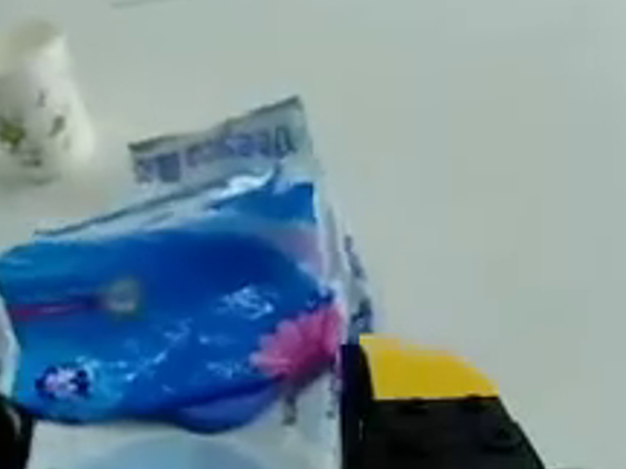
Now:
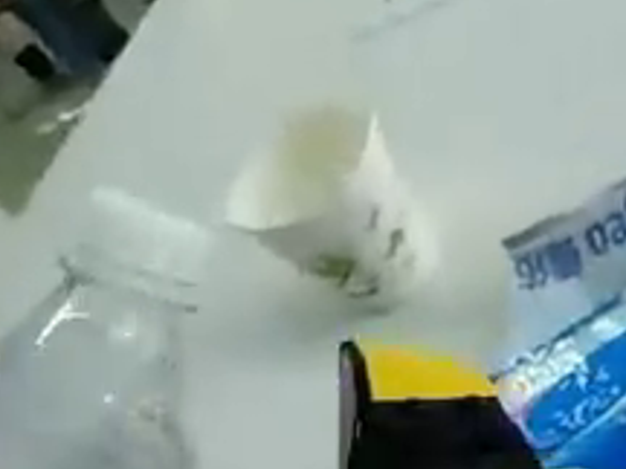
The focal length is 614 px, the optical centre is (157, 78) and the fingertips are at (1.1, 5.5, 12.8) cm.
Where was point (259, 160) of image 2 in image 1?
out of view
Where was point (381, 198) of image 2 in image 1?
[49, 84]
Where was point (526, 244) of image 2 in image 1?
[146, 151]
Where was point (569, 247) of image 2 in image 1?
[174, 159]
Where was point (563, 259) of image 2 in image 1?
[168, 166]
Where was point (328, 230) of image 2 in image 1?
[6, 95]
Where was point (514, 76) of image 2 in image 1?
[202, 53]
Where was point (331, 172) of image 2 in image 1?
[21, 55]
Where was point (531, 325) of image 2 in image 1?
[129, 201]
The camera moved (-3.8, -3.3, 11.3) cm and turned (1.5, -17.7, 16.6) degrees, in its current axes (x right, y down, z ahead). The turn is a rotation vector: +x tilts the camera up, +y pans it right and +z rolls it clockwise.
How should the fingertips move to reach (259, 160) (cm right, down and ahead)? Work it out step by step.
In image 1: out of view, so can't triangulate
Depth ≈ 27.7 cm
Right of the camera = (x - centre x) · depth / focal length = (259 - 157) · 27.7 / 614 = 4.6 cm
Down from the camera = (y - centre y) · depth / focal length = (160 - 78) · 27.7 / 614 = 3.7 cm
From the fingertips = (right, down, depth) - fingertips = (4.6, 3.7, 27.7) - (1.1, 5.5, 12.8) = (3.5, -1.8, 14.9) cm
Between the fingers? no
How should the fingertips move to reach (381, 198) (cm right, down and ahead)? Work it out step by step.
In image 1: (49, 84)
Lens distortion: too large to triangulate
Depth ≈ 22.9 cm
Right of the camera ≈ 8.9 cm
Down from the camera ≈ 4.8 cm
From the fingertips = (right, down, depth) - fingertips = (8.9, 4.8, 22.9) - (1.1, 5.5, 12.8) = (7.8, -0.7, 10.1) cm
Between the fingers? no
